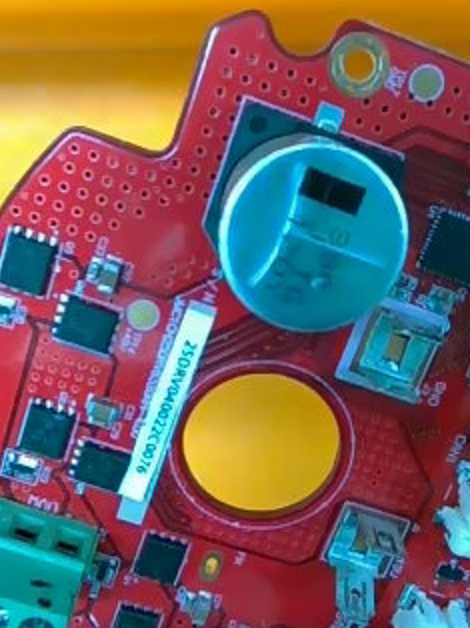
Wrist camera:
pixel column 23, row 69 depth (from camera): 146mm
spatial distance pixel column 23, row 69 to pixel column 13, row 65: 2mm
pixel column 13, row 65 distance from viewpoint: 145mm
which nearer pixel column 95, row 51 or pixel column 253, row 433: pixel column 95, row 51
3D distance between pixel column 253, row 433 and pixel column 95, row 51: 83mm
